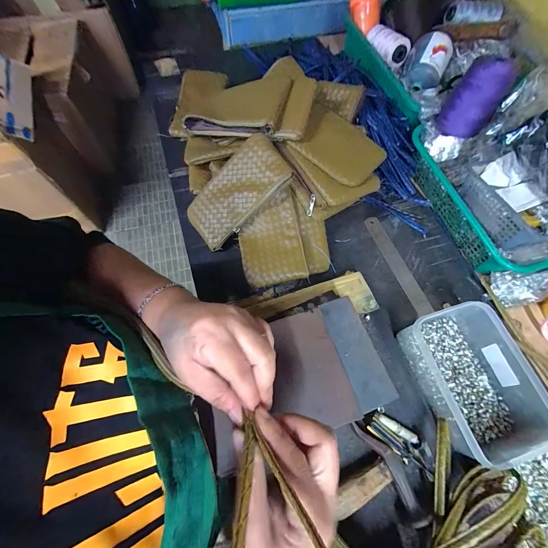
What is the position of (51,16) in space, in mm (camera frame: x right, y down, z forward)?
(-1236, -1425, 1469)

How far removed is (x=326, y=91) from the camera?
0.530 meters

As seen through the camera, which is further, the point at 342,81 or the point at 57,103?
the point at 57,103

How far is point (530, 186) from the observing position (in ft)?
1.534

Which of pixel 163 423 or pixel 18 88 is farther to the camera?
pixel 18 88

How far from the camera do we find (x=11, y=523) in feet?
0.419

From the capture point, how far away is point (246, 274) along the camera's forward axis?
46.5 cm

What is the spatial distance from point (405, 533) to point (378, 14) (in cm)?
99.5

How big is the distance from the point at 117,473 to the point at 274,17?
113.5cm

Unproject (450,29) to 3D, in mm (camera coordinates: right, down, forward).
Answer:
(379, -525, 581)

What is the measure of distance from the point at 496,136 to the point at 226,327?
1.871 ft

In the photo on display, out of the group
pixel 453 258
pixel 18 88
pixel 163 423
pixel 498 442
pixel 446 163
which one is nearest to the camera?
pixel 163 423

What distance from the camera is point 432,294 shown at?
483 millimetres

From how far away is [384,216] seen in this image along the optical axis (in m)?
0.539

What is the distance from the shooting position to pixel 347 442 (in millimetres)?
364

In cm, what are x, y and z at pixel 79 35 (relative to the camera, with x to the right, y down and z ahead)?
(-128.3, -156.8, 174.8)

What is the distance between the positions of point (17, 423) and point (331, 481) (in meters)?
0.192

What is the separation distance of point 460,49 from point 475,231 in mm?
410

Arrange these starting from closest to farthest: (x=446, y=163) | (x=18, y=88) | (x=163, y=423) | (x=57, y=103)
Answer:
1. (x=163, y=423)
2. (x=446, y=163)
3. (x=18, y=88)
4. (x=57, y=103)

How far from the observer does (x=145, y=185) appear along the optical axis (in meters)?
1.525

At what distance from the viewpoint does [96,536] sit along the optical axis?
152 millimetres

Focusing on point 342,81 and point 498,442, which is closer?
point 498,442

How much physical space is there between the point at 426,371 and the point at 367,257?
21.4 centimetres
